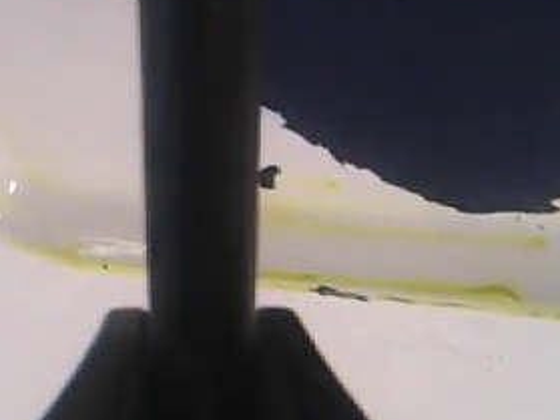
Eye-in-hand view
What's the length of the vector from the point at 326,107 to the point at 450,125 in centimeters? roughly 2.4 cm
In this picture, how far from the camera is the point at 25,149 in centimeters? 23.5 cm.
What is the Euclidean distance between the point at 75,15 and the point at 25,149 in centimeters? The distance is about 5.4 cm.
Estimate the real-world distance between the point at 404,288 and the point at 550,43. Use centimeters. Around 7.5 cm, point to point.
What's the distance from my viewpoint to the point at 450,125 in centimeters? That's 19.0 cm.
